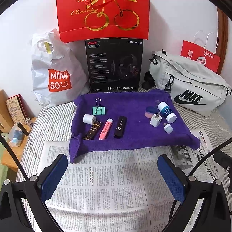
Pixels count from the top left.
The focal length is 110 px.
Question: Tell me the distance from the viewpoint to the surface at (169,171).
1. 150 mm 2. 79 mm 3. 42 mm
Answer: 2

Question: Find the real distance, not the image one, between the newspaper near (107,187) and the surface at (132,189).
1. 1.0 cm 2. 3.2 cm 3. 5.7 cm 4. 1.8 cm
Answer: 3

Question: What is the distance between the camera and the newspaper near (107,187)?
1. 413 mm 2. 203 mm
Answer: 2

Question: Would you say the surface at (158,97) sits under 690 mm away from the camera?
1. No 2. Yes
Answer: 2

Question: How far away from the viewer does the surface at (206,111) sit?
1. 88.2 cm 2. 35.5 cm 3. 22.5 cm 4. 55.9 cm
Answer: 2

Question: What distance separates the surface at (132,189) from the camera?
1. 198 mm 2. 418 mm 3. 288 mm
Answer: 1

